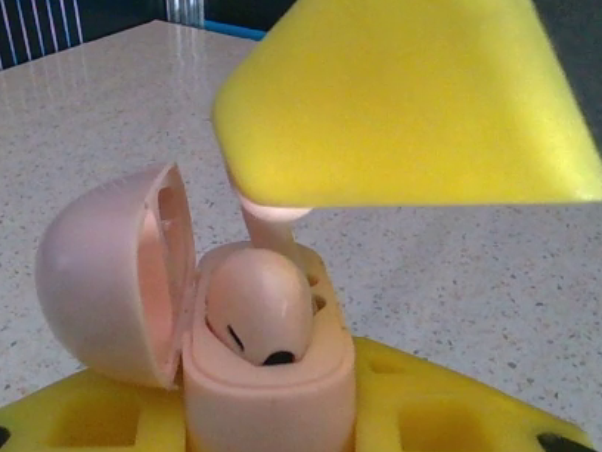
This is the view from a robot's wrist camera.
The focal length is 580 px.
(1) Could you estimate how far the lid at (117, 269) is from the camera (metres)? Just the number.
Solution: 0.058
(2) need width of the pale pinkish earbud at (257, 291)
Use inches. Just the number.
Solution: 0.5
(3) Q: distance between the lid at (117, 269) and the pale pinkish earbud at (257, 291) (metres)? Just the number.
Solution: 0.016
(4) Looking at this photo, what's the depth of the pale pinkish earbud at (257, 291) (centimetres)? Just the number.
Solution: 6.4
